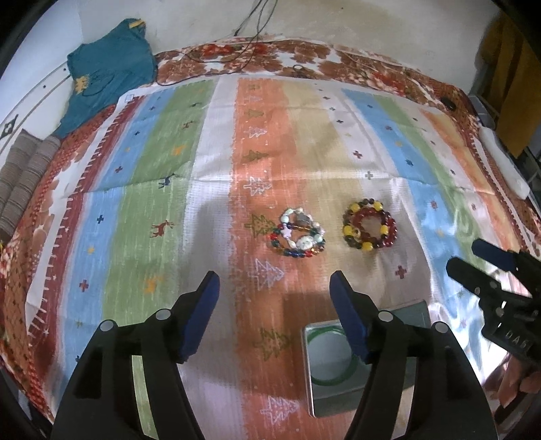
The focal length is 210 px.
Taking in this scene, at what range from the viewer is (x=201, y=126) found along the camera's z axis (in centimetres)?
37.2

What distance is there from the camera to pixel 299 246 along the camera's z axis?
0.875 feet

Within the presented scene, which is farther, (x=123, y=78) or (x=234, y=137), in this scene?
(x=123, y=78)

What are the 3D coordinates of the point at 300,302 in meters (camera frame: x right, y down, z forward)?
(0.031, 0.093, 0.231)

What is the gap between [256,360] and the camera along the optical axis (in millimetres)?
188

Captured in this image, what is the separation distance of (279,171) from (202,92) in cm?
35.0

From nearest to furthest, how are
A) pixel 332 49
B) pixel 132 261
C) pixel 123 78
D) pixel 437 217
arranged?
1. pixel 132 261
2. pixel 437 217
3. pixel 123 78
4. pixel 332 49

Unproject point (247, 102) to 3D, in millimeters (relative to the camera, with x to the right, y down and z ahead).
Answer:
(-62, -281, 425)

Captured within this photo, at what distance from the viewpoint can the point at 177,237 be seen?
25.5 centimetres

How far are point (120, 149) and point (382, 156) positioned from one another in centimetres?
55.9

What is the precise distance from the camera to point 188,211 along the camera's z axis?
27.5 centimetres

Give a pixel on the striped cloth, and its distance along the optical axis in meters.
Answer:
(209, 159), 0.328 meters

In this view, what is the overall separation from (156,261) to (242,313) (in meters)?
0.131

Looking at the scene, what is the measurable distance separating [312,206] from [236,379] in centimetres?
24.7

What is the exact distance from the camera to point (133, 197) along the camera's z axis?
0.280 m

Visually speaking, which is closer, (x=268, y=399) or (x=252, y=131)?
(x=268, y=399)

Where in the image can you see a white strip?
[503,162]

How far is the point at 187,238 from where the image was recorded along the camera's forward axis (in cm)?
25.6

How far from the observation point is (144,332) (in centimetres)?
6.1
